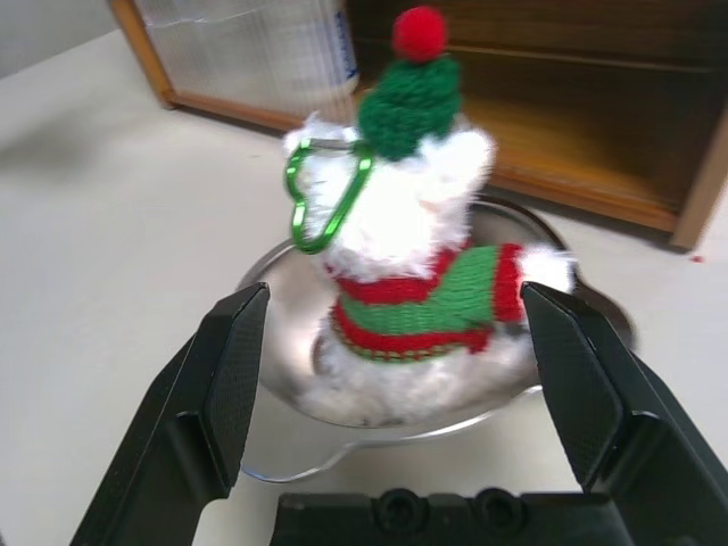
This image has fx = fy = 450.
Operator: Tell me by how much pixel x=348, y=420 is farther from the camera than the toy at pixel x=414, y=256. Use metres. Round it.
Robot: ~0.03m
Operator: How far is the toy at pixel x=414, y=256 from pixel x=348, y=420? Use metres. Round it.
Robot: ~0.08m
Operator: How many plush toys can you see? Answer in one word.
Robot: One
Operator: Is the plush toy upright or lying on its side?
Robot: Upright
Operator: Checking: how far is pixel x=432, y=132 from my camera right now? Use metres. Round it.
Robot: ~0.15m
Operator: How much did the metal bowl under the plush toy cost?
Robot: I can't tell what the bowl cost from the photo.
